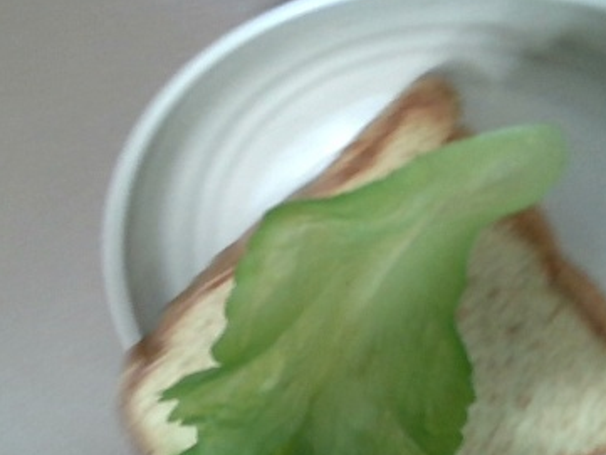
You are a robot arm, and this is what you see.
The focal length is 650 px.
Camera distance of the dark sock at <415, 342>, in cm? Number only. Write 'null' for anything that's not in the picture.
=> null
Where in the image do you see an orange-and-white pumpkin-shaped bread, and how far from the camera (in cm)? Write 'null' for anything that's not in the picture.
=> null
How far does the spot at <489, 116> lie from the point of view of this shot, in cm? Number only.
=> 15.4
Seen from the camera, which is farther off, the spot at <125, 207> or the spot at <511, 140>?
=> spot at <125, 207>
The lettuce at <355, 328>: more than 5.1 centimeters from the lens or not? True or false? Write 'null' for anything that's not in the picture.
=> true
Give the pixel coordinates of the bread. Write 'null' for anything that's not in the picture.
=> <556, 366>
